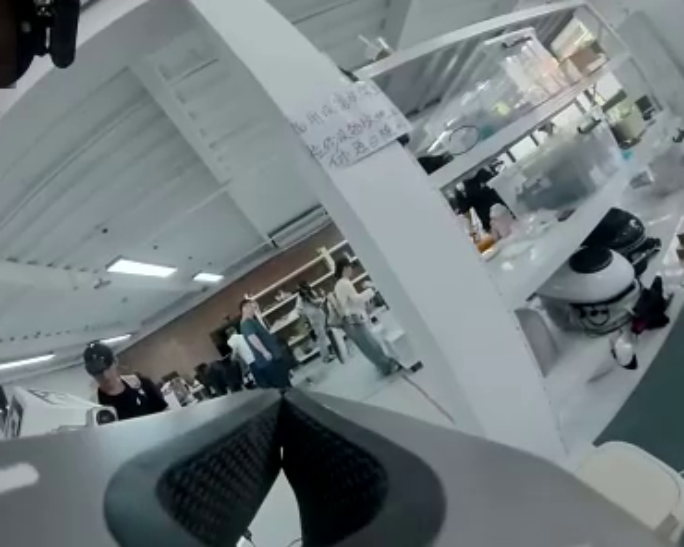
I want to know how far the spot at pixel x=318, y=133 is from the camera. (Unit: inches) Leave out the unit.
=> 26.7
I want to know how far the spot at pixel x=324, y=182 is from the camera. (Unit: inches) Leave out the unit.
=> 28.8
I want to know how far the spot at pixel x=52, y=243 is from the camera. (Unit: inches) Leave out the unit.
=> 67.4
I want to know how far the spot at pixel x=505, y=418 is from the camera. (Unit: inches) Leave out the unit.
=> 26.9
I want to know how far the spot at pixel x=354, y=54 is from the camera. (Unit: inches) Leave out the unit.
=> 86.6
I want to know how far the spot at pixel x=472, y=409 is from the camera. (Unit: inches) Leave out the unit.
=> 26.5
